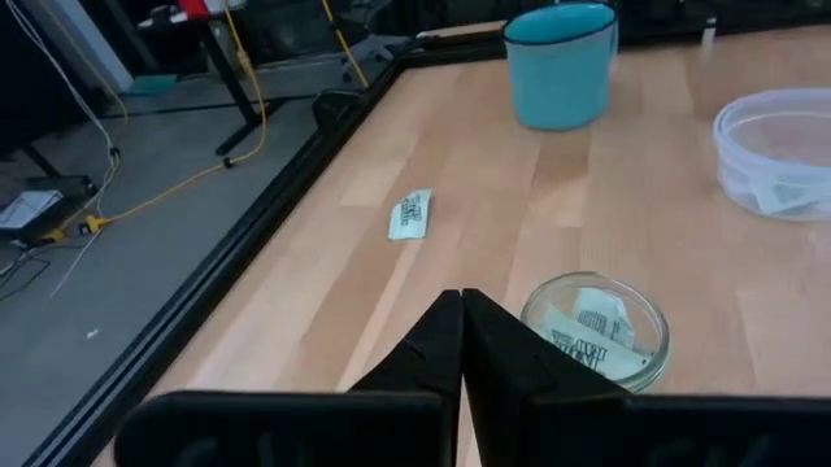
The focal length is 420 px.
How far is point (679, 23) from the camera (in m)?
0.515
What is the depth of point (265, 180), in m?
2.204
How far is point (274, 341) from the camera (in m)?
0.317
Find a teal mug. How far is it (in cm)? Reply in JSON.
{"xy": [581, 39], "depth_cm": 37.0}
